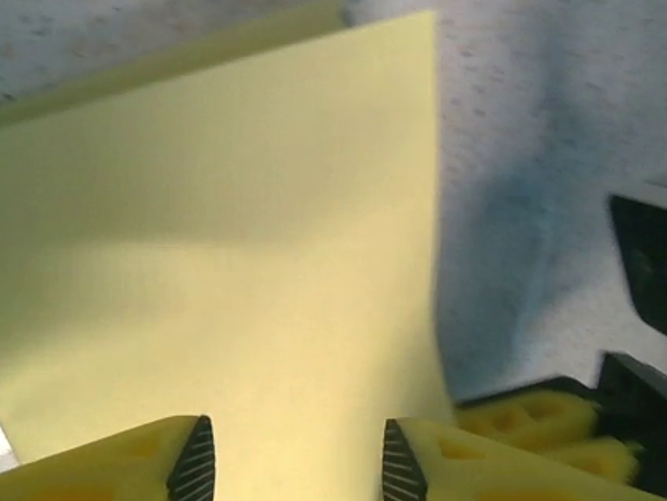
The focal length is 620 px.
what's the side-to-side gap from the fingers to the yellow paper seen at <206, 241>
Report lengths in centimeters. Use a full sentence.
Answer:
The arm's lateral step to align the jaws with the yellow paper seen at <206, 241> is 1.9 centimeters to the left.
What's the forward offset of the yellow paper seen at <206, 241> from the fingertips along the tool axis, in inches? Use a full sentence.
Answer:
Counting only the direction the gripper points, the yellow paper seen at <206, 241> is ahead of the jaw tips by 1.6 inches.
